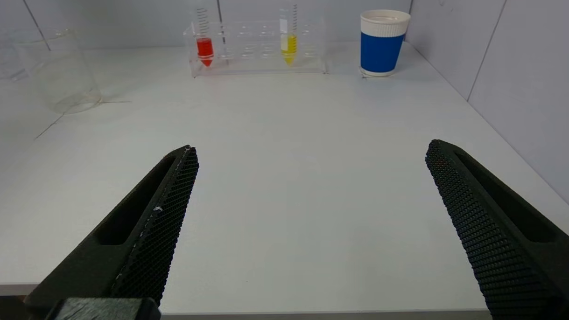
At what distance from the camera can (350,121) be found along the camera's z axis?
15.93 inches

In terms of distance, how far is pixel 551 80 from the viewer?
29.1 centimetres

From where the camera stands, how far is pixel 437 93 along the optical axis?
0.462 metres

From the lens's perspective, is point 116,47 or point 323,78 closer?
point 323,78

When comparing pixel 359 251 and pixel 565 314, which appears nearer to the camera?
pixel 565 314

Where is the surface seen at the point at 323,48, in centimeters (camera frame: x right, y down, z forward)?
(7.1, -20.3, 55.7)

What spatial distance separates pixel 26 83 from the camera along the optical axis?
1.798 feet

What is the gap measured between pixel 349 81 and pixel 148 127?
0.319 metres

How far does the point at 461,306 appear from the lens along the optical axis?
205 mm

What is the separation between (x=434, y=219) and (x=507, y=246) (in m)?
0.212

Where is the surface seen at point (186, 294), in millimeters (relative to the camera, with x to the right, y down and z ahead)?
(-72, 99, 222)

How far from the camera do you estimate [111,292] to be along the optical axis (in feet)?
0.209

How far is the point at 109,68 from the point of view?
0.590 meters

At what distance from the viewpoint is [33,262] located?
0.249 meters

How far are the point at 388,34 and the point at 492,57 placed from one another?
0.494ft

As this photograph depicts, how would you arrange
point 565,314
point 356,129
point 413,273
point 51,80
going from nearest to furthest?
point 565,314
point 413,273
point 356,129
point 51,80

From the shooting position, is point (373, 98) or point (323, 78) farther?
point (323, 78)

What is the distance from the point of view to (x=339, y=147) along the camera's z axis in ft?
1.186

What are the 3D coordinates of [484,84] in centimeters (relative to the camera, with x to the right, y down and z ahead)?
(26.4, -10.0, 39.6)

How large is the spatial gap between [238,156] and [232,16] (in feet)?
1.390

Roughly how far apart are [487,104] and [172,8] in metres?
0.610

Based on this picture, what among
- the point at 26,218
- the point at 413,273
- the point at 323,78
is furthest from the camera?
the point at 323,78

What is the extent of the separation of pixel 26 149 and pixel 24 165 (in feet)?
0.124
